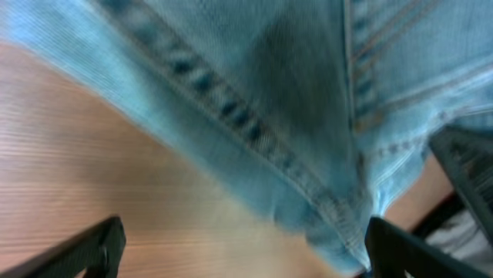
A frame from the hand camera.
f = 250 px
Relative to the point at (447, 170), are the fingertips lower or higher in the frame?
Lower.
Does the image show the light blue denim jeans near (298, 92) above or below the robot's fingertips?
Above.
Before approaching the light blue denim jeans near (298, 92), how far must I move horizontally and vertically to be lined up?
Right: 28 mm, up: 37 mm.
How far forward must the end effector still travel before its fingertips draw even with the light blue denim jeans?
57 mm.
